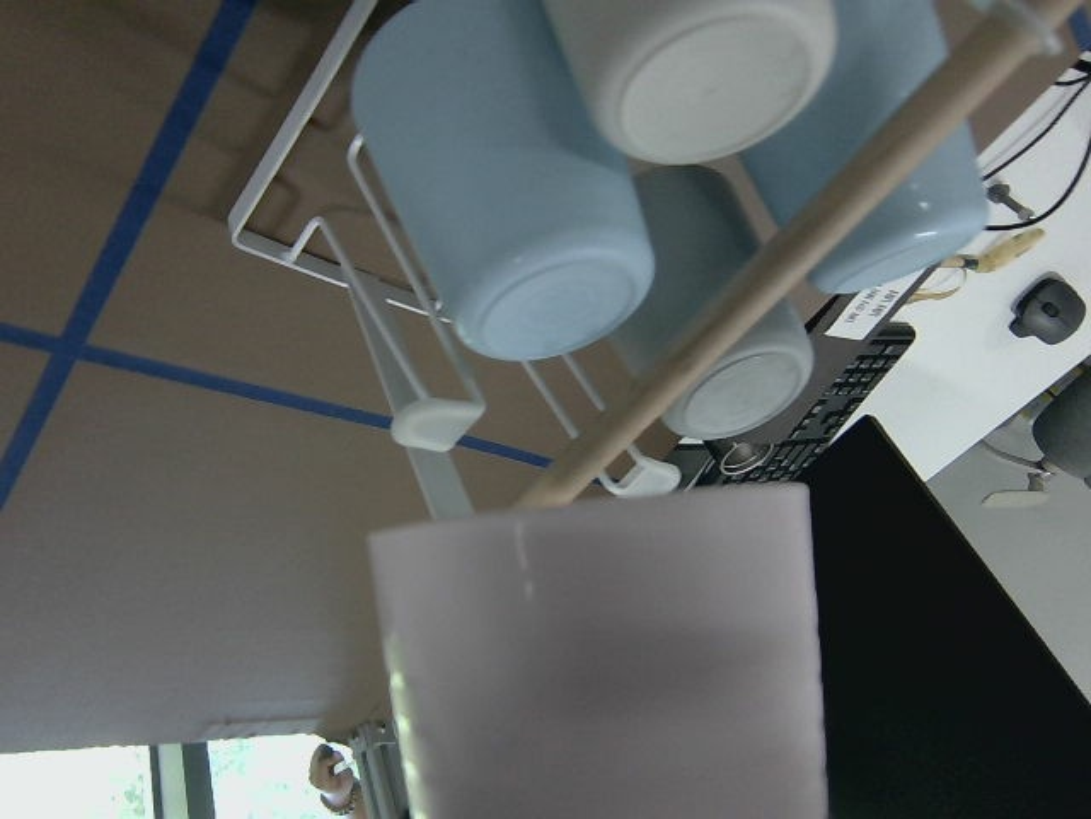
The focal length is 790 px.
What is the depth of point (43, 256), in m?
0.314
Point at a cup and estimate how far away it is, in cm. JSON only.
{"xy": [607, 656], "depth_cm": 9.6}
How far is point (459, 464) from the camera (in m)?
0.517
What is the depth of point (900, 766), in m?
0.545
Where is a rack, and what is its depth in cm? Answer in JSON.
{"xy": [1013, 29], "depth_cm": 17.5}
